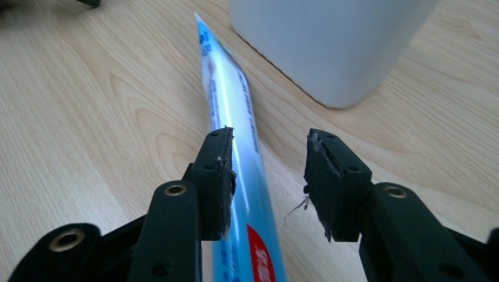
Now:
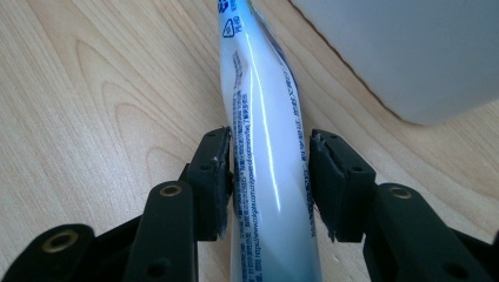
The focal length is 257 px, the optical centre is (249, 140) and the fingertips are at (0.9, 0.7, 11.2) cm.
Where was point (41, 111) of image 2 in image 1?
[87, 116]
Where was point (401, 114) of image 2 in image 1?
[325, 103]
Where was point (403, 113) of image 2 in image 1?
[325, 102]
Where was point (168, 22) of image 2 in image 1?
[171, 62]
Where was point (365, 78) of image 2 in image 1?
[298, 82]
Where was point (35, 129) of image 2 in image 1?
[82, 127]
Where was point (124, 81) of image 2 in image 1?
[141, 96]
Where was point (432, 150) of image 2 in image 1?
[351, 125]
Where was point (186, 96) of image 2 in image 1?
[183, 103]
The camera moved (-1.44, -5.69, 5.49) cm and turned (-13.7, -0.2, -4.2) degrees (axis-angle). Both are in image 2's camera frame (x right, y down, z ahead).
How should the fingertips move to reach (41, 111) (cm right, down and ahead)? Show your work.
Match in image 1: (87, 116)
Lens distortion: small
With the camera's turn undone = (87, 116) rotated by (13.7, 0.2, 4.2) degrees = (83, 39)
Disparity in y = 39 - 111 = -72 px
Pixels from centre = 39 - 140 = -101 px
Depth = (focal length * move down - pixels from centre * move ahead) / disparity = (257 * (-5.69) - (-101) * 5.49) / (-72) = (-1462.33 - (-554.49)) / (-72) = -907.84 / (-72) = 12.6 cm
Right of the camera = (x - centre x) * depth / focal length = (41 - 249) * 12.6 / 257 = -10.2 cm
Down from the camera = (y - centre y) * depth / focal length = (111 - 140) * 12.6 / 257 = -1.4 cm
From the fingertips = (right, down, depth) - fingertips = (-10.2, -1.4, 12.6) - (0.9, 0.7, 11.2) = (-11.1, -2.1, 1.4) cm
Between the fingers? no
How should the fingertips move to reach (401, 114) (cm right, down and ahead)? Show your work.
Match in image 1: (325, 103)
Lens distortion: small
With the camera's turn undone = (325, 103) rotated by (13.7, 0.2, 4.2) degrees = (336, 43)
Disparity in y = 43 - 114 = -71 px
Pixels from centre = 43 - 140 = -97 px
Depth = (focal length * move down - pixels from centre * move ahead) / disparity = (257 * (-5.69) - (-97) * 5.49) / (-71) = (-1462.33 - (-532.53)) / (-71) = -929.8 / (-71) = 13.1 cm
Right of the camera: about 7.9 cm
Down from the camera: about -1.4 cm
From the fingertips = (right, down, depth) - fingertips = (7.9, -1.4, 13.1) - (0.9, 0.7, 11.2) = (7.0, -2.1, 1.9) cm
Between the fingers? no
